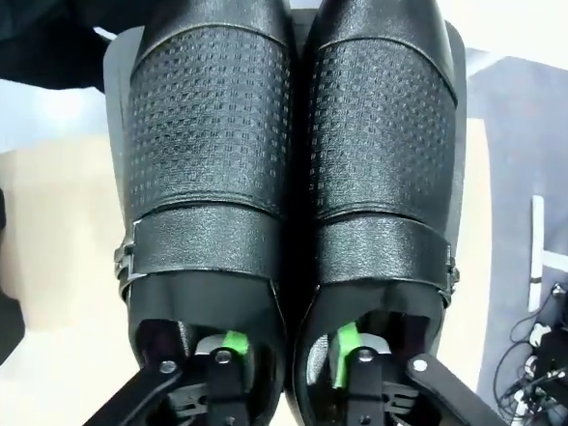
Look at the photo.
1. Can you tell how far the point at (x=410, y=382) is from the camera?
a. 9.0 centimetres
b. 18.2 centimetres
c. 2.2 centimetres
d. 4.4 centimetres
a. 9.0 centimetres
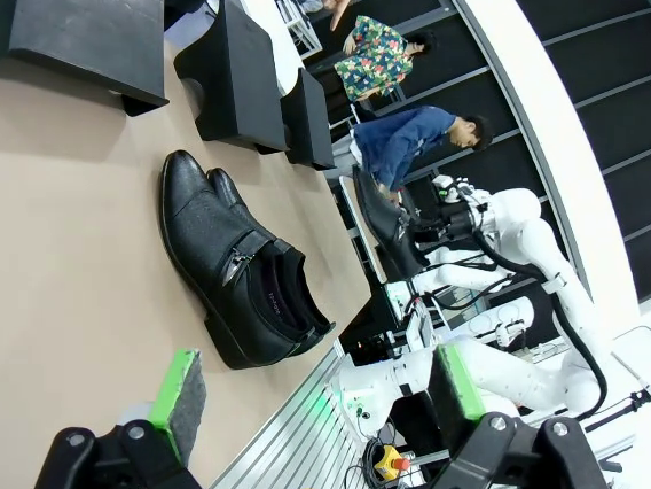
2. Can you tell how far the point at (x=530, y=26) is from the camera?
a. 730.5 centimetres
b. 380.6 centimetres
b. 380.6 centimetres
